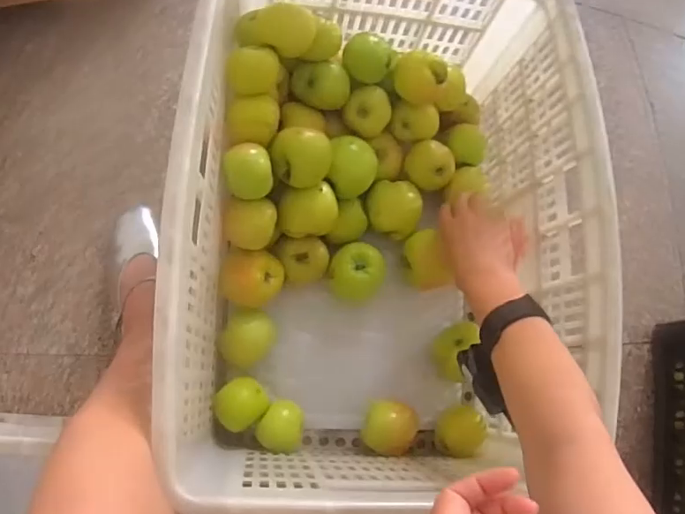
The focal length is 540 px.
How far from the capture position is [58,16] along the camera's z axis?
2.285 ft

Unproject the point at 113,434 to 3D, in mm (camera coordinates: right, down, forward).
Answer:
(-155, 121, 332)

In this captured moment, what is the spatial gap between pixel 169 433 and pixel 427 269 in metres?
0.37

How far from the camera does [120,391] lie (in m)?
0.40

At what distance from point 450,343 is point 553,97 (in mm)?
313

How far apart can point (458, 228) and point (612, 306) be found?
0.635ft

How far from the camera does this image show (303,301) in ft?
2.04

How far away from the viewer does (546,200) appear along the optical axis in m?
0.55

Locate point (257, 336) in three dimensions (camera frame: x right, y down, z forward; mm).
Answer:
(-96, 89, 600)

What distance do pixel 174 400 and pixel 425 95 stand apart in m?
0.43

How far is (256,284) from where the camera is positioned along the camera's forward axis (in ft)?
1.88

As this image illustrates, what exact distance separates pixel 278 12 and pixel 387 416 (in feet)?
1.48

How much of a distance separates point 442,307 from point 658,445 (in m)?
0.44

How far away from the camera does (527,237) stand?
0.57m

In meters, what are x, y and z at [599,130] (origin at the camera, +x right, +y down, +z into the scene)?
(0.243, -0.121, 0.459)

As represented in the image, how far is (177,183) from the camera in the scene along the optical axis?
39.4 centimetres

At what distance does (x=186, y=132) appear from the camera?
1.314 ft

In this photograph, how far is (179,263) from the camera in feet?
1.26
